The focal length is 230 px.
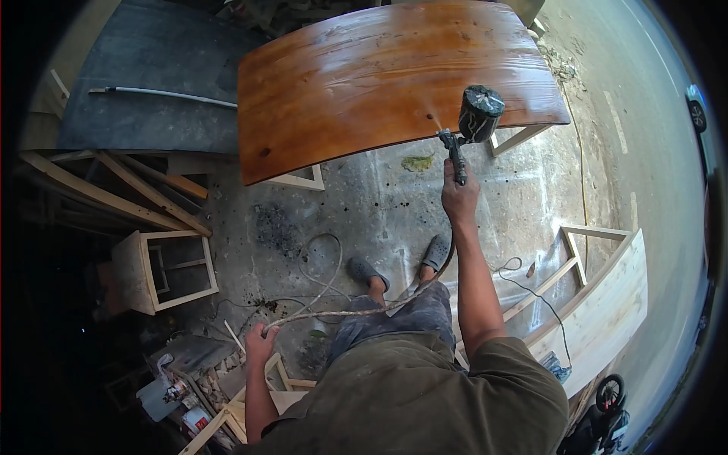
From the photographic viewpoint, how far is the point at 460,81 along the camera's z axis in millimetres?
562

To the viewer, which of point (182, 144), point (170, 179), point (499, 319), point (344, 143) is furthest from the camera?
point (170, 179)

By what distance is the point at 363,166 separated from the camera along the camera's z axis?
1.369 m

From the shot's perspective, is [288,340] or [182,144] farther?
[288,340]

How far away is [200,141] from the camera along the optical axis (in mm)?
1048

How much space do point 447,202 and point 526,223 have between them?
1.175m

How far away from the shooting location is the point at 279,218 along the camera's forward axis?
1465 mm

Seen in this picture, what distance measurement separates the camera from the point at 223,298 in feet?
5.347

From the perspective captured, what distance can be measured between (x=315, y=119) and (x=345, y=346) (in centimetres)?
67.2

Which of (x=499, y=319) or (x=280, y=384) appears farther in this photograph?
(x=280, y=384)

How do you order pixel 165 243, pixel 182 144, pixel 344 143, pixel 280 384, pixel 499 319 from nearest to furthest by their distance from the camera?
1. pixel 499 319
2. pixel 344 143
3. pixel 182 144
4. pixel 280 384
5. pixel 165 243

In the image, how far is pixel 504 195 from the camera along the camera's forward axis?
124.2 centimetres

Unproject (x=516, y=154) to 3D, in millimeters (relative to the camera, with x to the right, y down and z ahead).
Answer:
(940, -451, 1200)

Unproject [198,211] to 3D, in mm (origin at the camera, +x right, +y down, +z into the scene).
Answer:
(-1428, -129, 1599)

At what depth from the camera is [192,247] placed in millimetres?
1704

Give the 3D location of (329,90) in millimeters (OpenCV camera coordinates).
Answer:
(-116, -427, 641)

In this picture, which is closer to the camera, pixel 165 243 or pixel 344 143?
pixel 344 143

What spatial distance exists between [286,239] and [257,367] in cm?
106.6

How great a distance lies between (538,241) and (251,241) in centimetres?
195.9

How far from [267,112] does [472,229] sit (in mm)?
722

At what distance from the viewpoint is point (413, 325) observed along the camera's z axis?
24.35 inches

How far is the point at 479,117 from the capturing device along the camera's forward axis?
338 millimetres

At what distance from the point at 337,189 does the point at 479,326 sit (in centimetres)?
116.8
